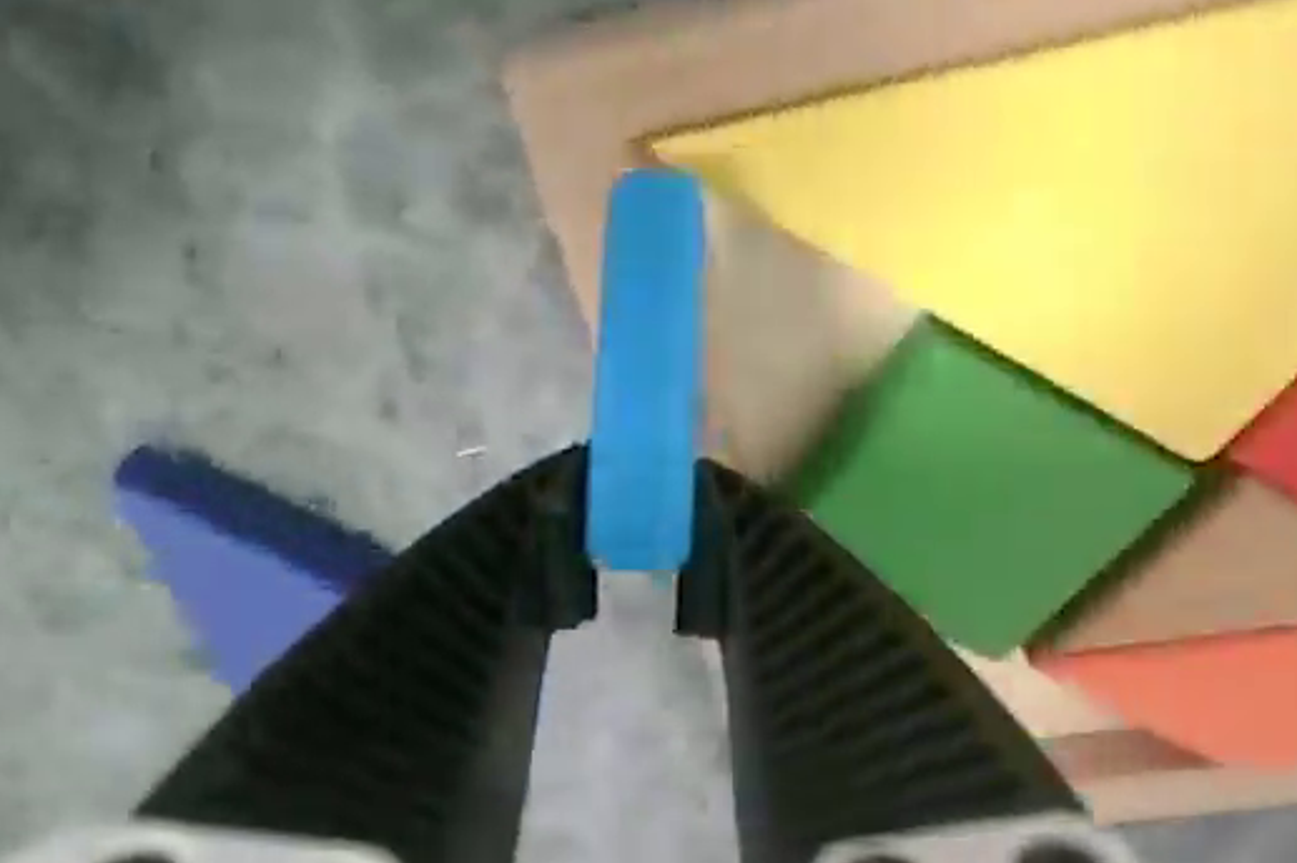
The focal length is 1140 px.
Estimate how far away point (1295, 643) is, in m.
0.139
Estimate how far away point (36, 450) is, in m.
0.151
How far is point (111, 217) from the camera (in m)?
0.133
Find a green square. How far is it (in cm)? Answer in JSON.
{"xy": [974, 485], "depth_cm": 12.9}
